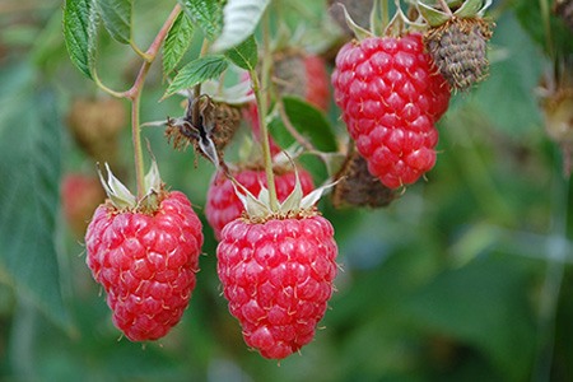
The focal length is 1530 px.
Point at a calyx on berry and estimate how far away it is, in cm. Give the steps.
Position in the image: (283, 208)
Opposite edges: (242, 203), (332, 185)
Span in the image = sqrt((332 - 242)^2 + (203 - 185)^2) = 92 px
Real span ≈ 1.5 cm
Depth = focal length * real span / span in the image = 1530 * 1.5 / 92 = 24.9 cm
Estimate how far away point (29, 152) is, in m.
0.351
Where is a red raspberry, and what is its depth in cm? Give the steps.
Position in the image: (391, 105)
Opposite edges: (376, 37), (408, 183)
Span in the image = sqrt((408 - 376)^2 + (183 - 37)^2) = 149 px
Real span ≈ 2.4 cm
Depth = focal length * real span / span in the image = 1530 * 2.4 / 149 = 24.6 cm
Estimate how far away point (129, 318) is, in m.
0.243
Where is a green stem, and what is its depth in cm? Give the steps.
Position in the image: (262, 107)
Opposite edges: (262, 15), (273, 209)
Span in the image = sqrt((273 - 262)^2 + (209 - 15)^2) = 194 px
Real span ≈ 3.1 cm
Depth = focal length * real span / span in the image = 1530 * 3.1 / 194 = 24.4 cm
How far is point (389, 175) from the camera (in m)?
0.252
